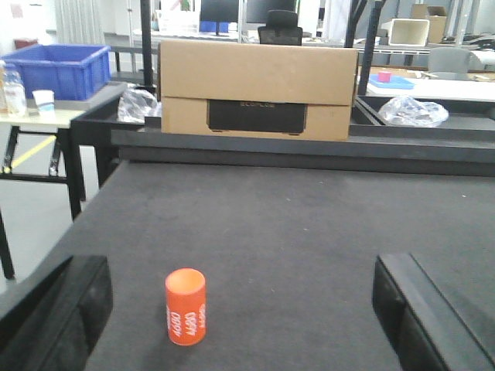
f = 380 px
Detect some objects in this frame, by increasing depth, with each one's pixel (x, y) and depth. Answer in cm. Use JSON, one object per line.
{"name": "orange cylindrical bottle", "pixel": [185, 288], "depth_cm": 43.7}
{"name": "brown cardboard box", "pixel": [210, 88], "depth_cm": 90.8}
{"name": "white paper cup", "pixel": [44, 99], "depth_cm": 140.0}
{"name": "clear plastic bag", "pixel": [134, 105], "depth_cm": 143.0}
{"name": "blue plastic crate", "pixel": [73, 72], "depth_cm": 147.7}
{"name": "clear plastic bag", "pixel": [401, 110], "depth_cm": 171.6}

